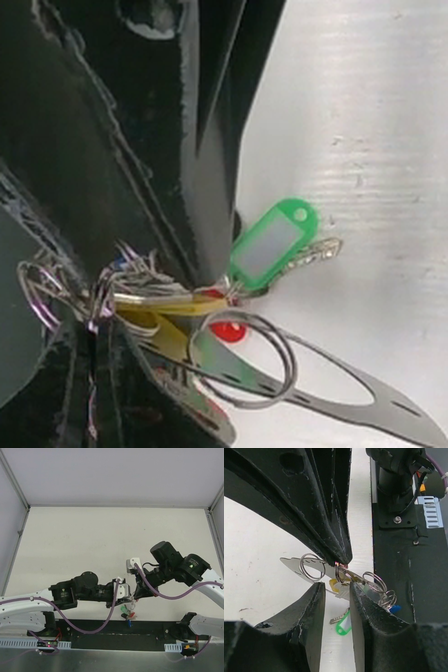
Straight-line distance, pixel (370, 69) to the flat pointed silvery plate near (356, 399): 146 mm.
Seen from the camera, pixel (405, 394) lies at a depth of 352 mm.
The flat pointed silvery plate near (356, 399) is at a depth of 355 mm.
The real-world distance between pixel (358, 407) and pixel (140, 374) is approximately 261 mm.
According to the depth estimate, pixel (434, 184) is 356 mm from the camera.
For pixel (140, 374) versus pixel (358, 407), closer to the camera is pixel (140, 374).
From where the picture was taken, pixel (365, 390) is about 355 mm away.
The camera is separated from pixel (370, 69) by 362 mm.
